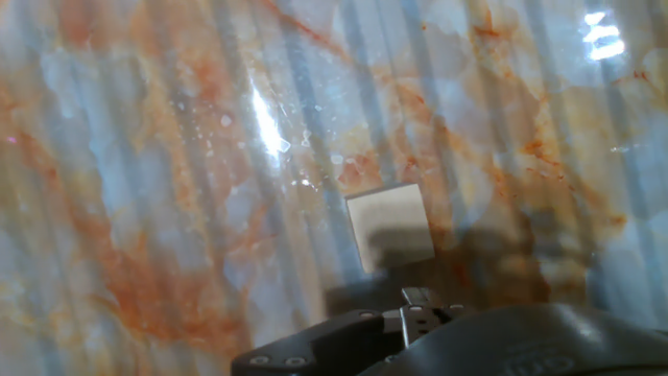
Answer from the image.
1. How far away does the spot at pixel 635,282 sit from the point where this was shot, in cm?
I'd say 36.8cm.
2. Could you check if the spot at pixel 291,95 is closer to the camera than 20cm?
No
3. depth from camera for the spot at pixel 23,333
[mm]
It's 344mm away.
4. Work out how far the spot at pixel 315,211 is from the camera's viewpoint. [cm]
That's 35.2cm.
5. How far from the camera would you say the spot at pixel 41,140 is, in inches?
Maybe 13.5in.
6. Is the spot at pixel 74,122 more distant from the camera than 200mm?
Yes
